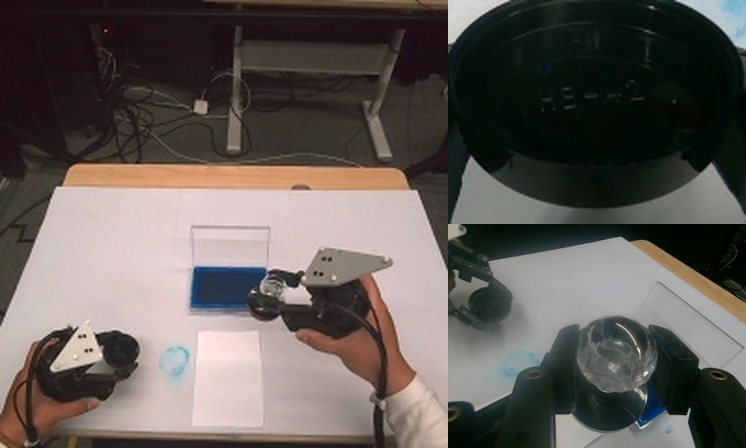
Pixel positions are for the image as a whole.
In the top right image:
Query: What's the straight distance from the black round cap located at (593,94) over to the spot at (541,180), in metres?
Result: 0.029
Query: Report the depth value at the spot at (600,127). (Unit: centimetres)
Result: 9.6
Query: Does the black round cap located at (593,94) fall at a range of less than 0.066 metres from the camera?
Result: nope
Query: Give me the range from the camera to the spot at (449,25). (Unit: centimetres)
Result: 16.2
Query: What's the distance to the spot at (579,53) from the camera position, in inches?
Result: 4.2
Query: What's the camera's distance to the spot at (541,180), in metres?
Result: 0.077
